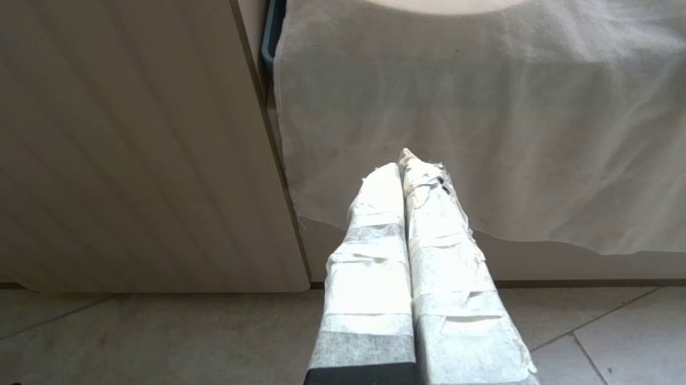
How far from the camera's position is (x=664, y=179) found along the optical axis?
1.399 feet

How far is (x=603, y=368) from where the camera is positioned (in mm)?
635

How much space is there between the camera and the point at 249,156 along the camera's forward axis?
420 millimetres

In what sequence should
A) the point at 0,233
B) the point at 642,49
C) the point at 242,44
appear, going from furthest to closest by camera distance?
the point at 0,233 → the point at 642,49 → the point at 242,44

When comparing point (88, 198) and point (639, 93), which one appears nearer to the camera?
point (639, 93)

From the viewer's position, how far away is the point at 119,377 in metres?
0.677

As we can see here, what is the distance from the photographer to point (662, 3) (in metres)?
0.347

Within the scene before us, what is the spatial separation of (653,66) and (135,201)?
1.544ft

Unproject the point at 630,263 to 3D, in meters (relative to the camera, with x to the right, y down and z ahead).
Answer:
(0.375, 0.093, 0.608)

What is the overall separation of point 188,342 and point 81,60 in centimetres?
48.1

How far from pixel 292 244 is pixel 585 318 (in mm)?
442

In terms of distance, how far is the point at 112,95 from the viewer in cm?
36.1

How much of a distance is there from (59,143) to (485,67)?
1.154 ft

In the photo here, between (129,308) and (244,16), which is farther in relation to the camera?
(129,308)

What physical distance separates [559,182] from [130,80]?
37.3cm

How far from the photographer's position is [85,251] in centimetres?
58.7

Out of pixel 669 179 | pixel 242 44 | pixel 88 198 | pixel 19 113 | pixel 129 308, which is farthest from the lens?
pixel 129 308

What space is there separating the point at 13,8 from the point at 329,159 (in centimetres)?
24.0

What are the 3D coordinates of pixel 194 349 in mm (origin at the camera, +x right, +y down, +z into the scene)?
(-214, 227, 692)

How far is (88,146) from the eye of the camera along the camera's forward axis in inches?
16.33

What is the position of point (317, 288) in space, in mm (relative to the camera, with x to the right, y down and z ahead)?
(-40, 148, 730)

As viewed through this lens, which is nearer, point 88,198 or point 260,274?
point 88,198

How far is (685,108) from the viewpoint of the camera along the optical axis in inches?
14.38
